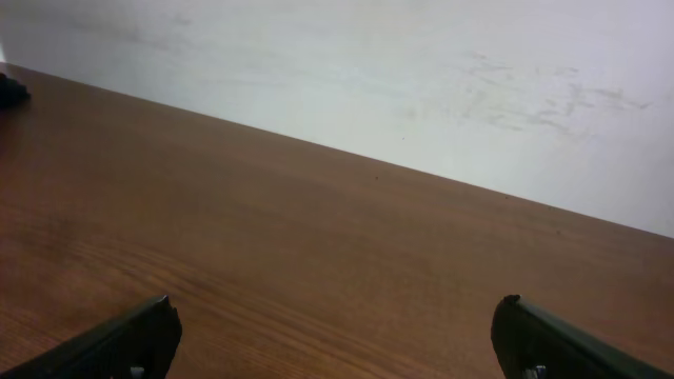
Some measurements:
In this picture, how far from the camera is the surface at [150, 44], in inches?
It's roughly 26.8 inches from the lens.
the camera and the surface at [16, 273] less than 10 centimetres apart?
No
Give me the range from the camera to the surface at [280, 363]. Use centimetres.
Roughly 26.4 centimetres.
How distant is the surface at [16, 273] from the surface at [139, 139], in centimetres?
Straight line: 31.4 centimetres.
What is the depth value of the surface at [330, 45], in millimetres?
579 millimetres, roughly.
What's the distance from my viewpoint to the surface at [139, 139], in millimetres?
Estimated at 569 millimetres.
